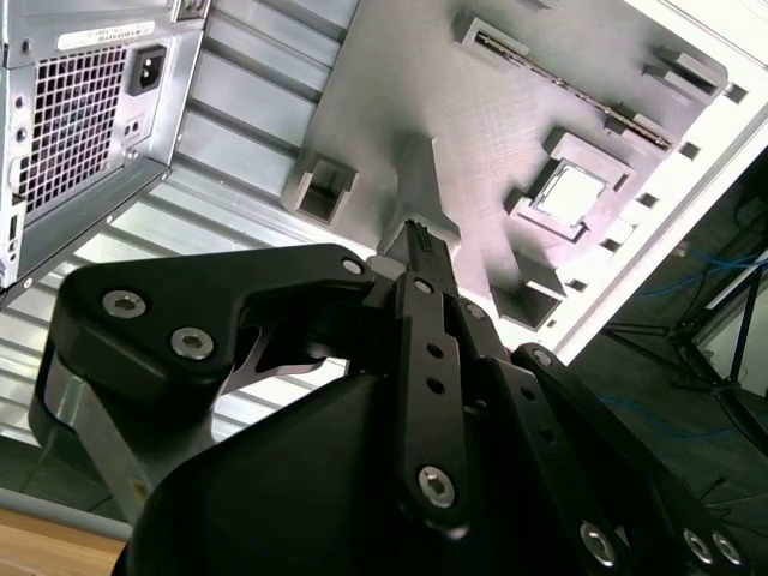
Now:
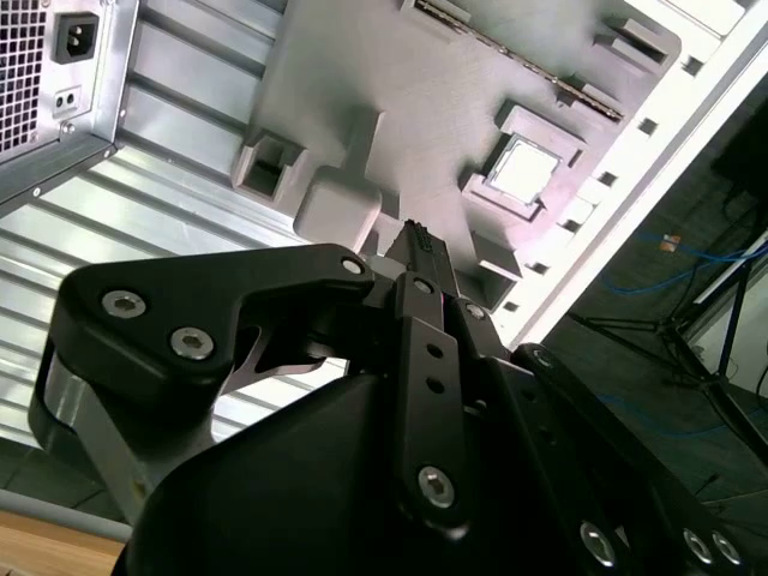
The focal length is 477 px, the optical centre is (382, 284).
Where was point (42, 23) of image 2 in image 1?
[123, 60]
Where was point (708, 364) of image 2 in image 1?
[719, 368]
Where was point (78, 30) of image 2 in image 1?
[148, 62]
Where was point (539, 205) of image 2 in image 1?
[583, 227]
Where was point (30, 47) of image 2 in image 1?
[111, 83]
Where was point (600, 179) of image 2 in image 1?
[640, 200]
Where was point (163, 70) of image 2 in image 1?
[223, 97]
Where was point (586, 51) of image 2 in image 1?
[633, 80]
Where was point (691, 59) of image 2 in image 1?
[735, 86]
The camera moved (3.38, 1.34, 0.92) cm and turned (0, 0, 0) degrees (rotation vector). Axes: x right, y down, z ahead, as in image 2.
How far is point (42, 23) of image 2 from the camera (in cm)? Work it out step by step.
Match in image 1: (123, 60)
Lens distortion: small
Corrected for the turn = (123, 60) rotated by (0, 0, 0) degrees = (123, 60)
Parallax in x = 123 - 42 = 81 px
Pixels from centre = 123 - 382 = -259 px
Depth = (focal length * move right - pixels from centre * move ahead) / parallax = (477 * 3.38 - (-259) * 0.92) / 81 = (1612.26 - (-238.28)) / 81 = 1850.54 / 81 = 22.8 cm
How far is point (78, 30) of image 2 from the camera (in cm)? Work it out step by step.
Match in image 1: (148, 62)
Lens distortion: small
Corrected for the turn = (148, 62) rotated by (0, 0, 0) degrees = (148, 62)
Parallax in x = 148 - 78 = 70 px
Pixels from centre = 148 - 382 = -234 px
Depth = (focal length * move right - pixels from centre * move ahead) / parallax = (477 * 3.38 - (-234) * 0.92) / 70 = (1612.26 - (-215.28)) / 70 = 1827.54 / 70 = 26.1 cm
